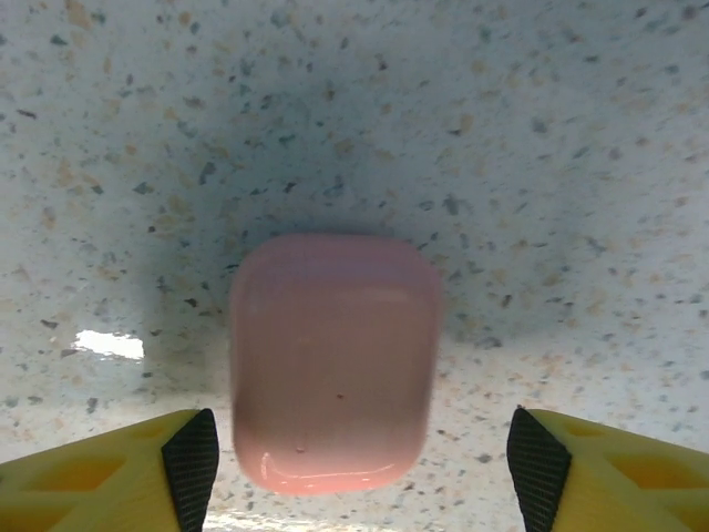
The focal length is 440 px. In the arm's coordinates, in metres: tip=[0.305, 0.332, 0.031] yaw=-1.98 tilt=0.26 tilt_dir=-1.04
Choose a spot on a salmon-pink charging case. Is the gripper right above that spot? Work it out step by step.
Salmon-pink charging case: pixel (336, 315)
Spot straight below the gripper: (362, 431)
Gap right in the image ≈ -0.005 m
Gap up in the image ≈ 0.027 m
Image right, in the arm's axes = (cos(yaw), sin(yaw)) = (cos(-1.98), sin(-1.98)) = (-0.398, -0.917)
Image up, in the arm's axes = (-sin(yaw), cos(yaw)) = (0.917, -0.398)
Move = gap right × image right + gap up × image up = -0.005 × (-0.398, -0.917) + 0.027 × (0.917, -0.398) = (0.027, -0.006) m
Target = tip + move = (0.305, 0.332) + (0.027, -0.006) = (0.332, 0.326) m
Distance to move = √(0.027² + (-0.006)²) = 0.028 m
Lined up (within 0.02 m)? 0.028 ≥ 0.02, so no
